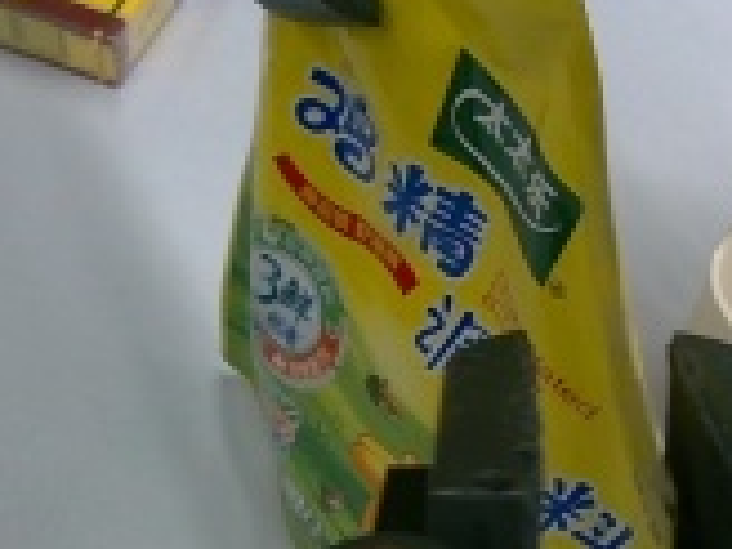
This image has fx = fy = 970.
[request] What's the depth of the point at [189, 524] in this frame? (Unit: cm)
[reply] 27.3 centimeters
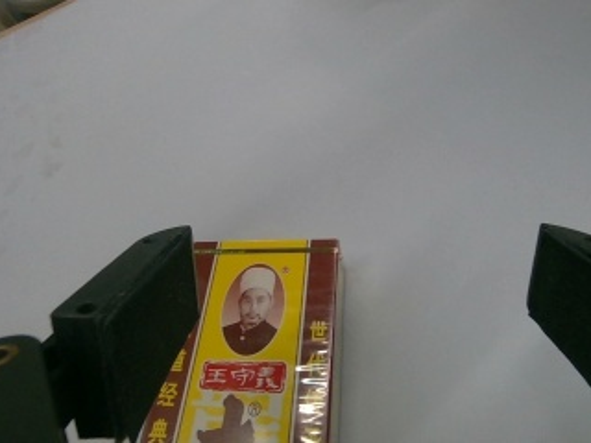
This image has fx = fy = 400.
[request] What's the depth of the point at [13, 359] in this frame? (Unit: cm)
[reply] 6.1 centimeters
